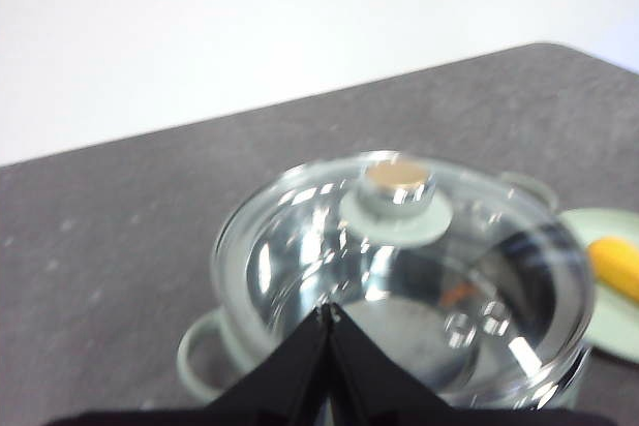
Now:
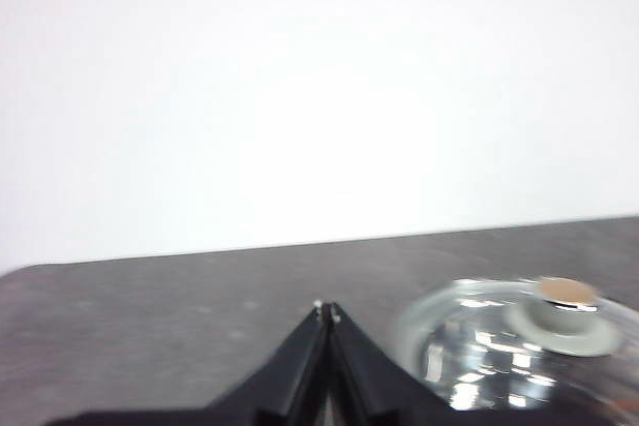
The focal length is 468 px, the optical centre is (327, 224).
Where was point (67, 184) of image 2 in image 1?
out of view
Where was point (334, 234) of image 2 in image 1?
[165, 119]
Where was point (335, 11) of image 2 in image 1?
out of view
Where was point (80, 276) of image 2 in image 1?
out of view
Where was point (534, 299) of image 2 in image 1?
[366, 192]
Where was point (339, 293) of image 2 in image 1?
[178, 191]
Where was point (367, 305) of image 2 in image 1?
[211, 200]
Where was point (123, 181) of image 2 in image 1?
out of view
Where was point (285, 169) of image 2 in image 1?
[79, 44]
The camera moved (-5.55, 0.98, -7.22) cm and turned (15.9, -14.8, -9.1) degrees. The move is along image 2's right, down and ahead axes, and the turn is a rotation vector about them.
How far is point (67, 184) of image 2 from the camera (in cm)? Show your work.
Match in image 1: out of view, so can't triangulate
Depth by eye ≈ 76.0 cm
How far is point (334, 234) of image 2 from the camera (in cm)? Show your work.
Match in image 1: (165, 119)
Lens distortion: small
With the camera's turn undone = (165, 119) rotated by (-15.9, 14.8, 9.1) degrees = (302, 239)
Parallax in x = 302 - 334 = -32 px
Pixels from centre = 302 - 327 = -25 px
Depth = (focal length × move right - pixels from centre × move ahead) / parallax = (468 × (-5.55) - (-25) × (-7.22)) / (-32) = (-2597.4 - 180.5) / (-32) = -2777.9 / (-32) = 86.8 cm
